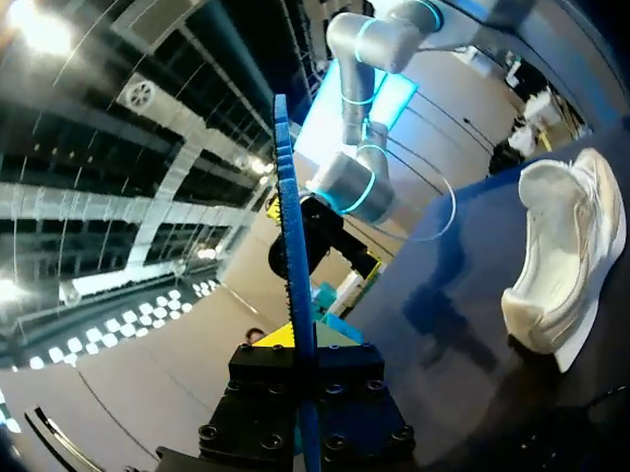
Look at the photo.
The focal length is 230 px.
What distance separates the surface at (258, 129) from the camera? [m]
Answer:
5.85 m.
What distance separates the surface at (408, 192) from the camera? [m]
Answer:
2.07 m.
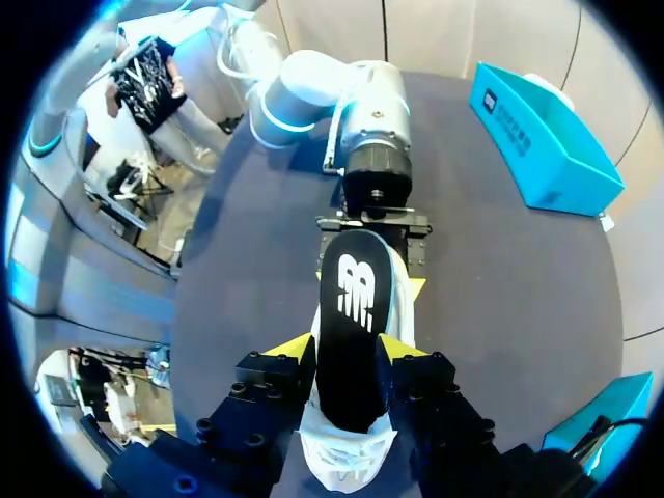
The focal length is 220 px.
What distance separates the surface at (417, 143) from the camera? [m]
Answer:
0.37 m.
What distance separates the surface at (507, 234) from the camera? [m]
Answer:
0.28 m.
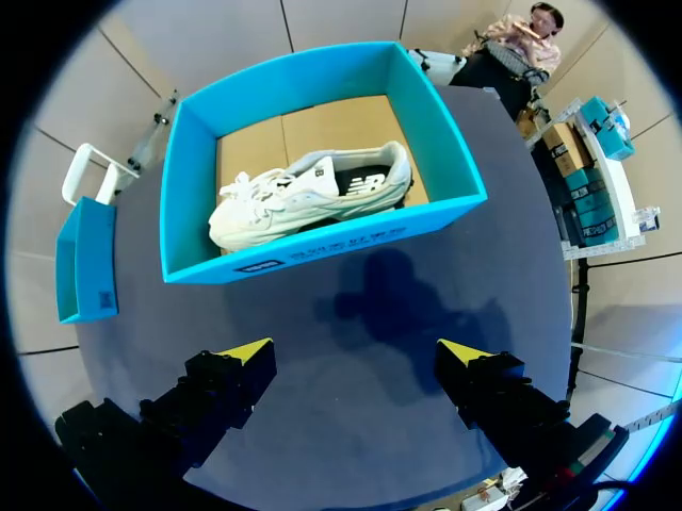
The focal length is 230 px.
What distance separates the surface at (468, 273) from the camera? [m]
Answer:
0.33 m.
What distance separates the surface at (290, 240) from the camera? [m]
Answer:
0.19 m.
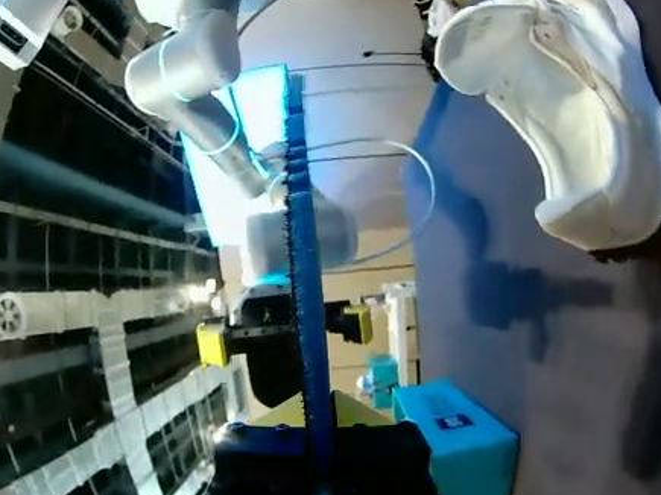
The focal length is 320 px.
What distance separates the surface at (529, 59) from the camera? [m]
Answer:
0.18 m.
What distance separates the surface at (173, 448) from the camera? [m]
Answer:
4.65 m.
